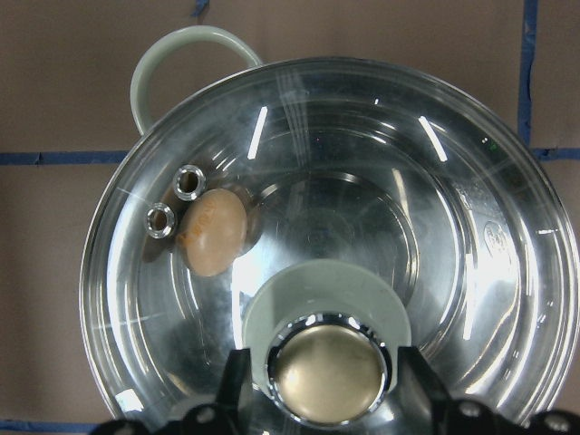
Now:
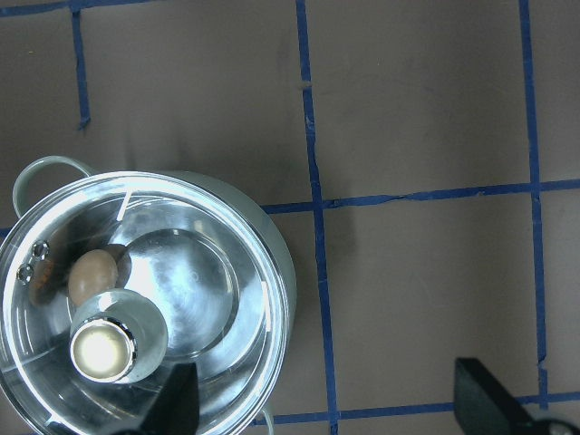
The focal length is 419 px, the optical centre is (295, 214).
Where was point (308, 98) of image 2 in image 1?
out of view
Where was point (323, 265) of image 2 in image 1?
hidden
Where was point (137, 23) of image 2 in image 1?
out of view
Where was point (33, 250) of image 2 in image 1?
[158, 180]
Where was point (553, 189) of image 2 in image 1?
out of view
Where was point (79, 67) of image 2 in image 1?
out of view
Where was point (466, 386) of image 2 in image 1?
on the gripper
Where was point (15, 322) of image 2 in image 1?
[122, 291]
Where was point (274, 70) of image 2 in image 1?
out of view
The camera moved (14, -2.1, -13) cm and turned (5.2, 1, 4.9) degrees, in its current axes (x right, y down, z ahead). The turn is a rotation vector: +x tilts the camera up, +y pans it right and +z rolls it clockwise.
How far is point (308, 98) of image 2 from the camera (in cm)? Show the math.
In image 1: out of view, so can't triangulate
Depth ≈ 44.9 cm
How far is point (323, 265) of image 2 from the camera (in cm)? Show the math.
In image 1: hidden, so can't triangulate
Depth ≈ 45.8 cm
